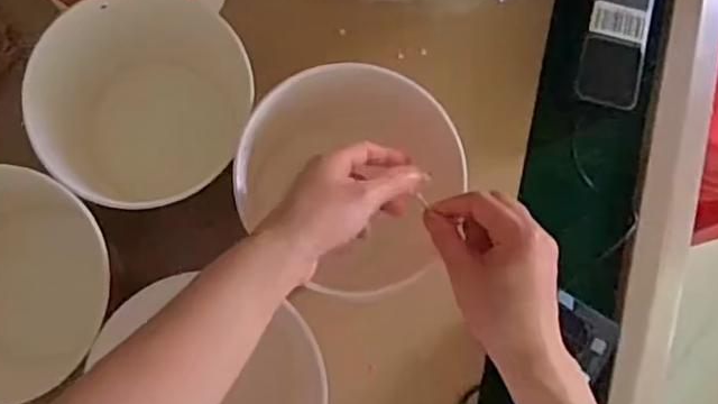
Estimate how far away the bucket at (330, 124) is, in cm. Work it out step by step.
Edges: (353, 62), (353, 300)
True size ~ 18.8 cm
Size in the image = 300 - 62 = 238 px
Focal length ~ 670 px
Distance = focal length * true size / size in the image = 670 * 18.8 / 238 = 52.9 cm
